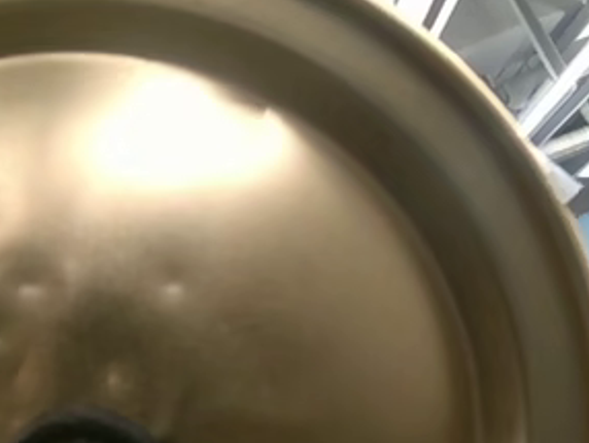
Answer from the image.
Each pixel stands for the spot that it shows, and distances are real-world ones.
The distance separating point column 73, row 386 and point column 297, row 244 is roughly 0.05m.
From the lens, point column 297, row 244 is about 0.15m away.
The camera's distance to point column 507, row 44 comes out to 4.15m.
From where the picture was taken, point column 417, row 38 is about 0.15m away.
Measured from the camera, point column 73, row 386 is 0.14m away.
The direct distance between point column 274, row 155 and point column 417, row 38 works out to 0.03m.
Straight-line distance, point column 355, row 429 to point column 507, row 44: 4.21m.
